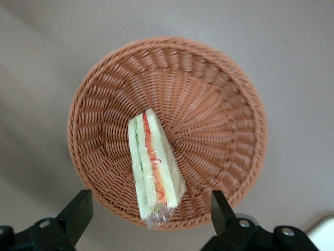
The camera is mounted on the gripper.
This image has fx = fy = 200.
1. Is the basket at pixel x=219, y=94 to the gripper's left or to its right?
Looks like right.
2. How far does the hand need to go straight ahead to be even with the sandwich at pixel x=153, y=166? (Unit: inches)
3.9 inches forward.
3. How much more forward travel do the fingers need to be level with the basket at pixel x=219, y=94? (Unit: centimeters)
17.0 centimeters or so.
